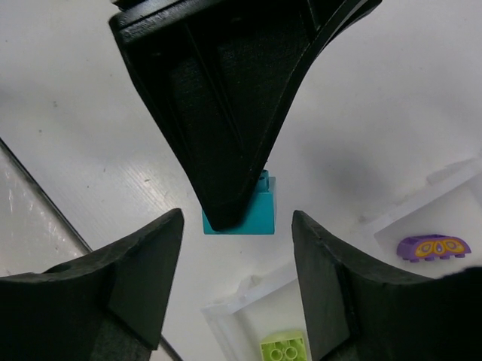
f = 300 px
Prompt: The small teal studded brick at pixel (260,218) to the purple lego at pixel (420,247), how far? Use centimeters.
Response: 25.2

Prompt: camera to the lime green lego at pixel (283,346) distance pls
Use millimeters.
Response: 320

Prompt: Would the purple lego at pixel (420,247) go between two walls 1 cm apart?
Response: Nope

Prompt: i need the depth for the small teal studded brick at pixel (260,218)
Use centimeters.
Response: 13.1

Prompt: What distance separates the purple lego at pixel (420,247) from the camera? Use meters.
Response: 0.304

